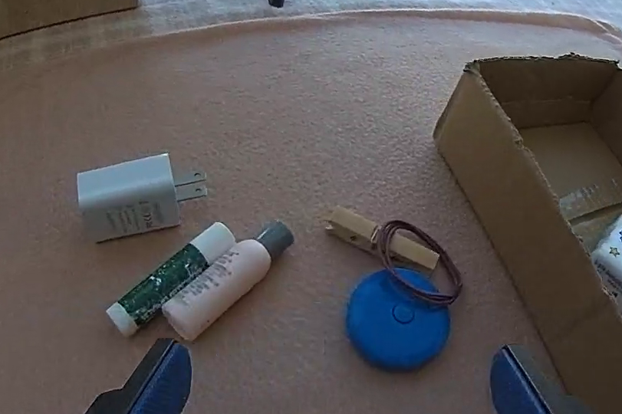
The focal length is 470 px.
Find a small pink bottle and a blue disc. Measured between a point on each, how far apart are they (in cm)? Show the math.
Small pink bottle: pixel (238, 270), depth ≈ 20.7 cm
Blue disc: pixel (396, 329), depth ≈ 21.1 cm
Offset across the image ≈ 7.6 cm
Depth offset = 21.1 - 20.7 = 0.4 cm
Distance = sqrt(offset across the image^2 + depth offset^2) = sqrt(7.6^2 + 0.4^2) = 7.6 cm
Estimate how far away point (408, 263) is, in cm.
23.8
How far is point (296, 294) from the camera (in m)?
0.23
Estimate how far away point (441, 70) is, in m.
0.35
